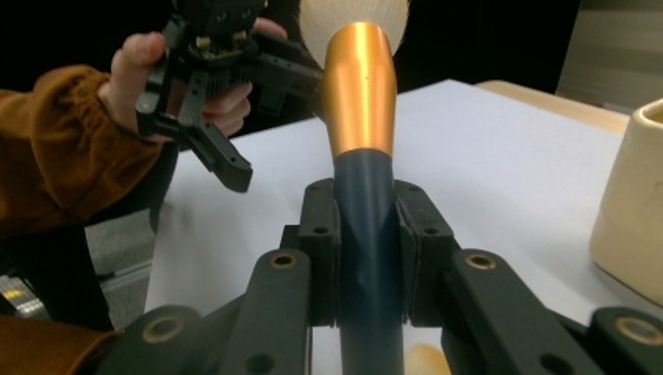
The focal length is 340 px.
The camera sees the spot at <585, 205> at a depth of 28.6 cm.
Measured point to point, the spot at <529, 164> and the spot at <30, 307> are 155.8 cm apart.
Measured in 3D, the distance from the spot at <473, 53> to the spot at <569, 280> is 110.1 cm.
